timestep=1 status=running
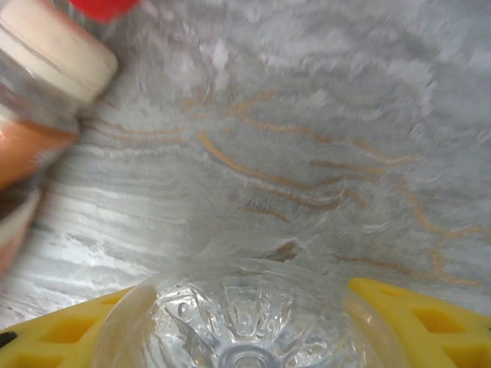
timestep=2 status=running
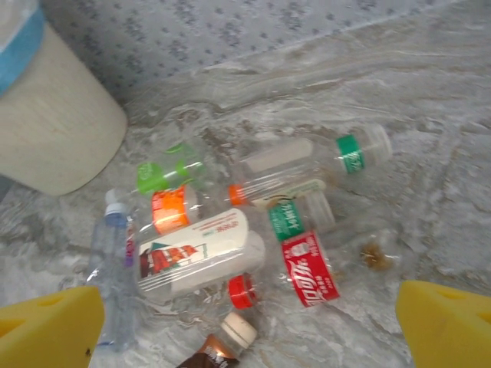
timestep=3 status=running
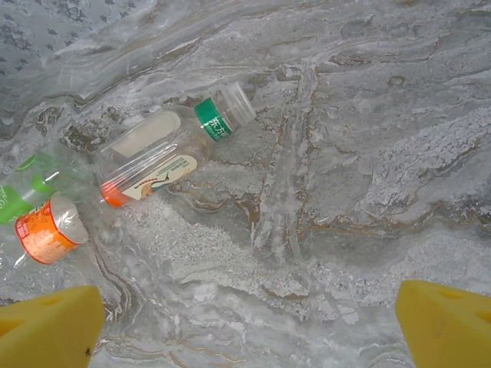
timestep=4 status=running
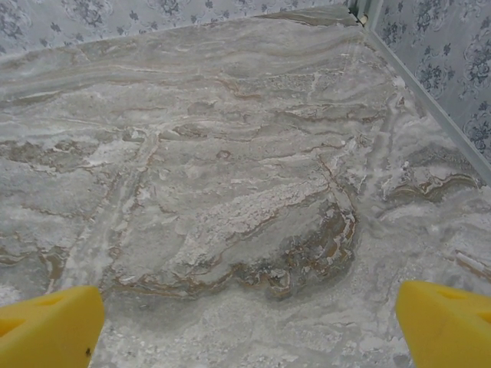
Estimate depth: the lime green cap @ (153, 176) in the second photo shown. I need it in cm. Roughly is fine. Around 38 centimeters.
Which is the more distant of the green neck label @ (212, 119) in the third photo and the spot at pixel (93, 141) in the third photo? The spot at pixel (93, 141) in the third photo.
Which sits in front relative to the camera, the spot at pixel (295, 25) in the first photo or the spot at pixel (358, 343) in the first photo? The spot at pixel (358, 343) in the first photo.
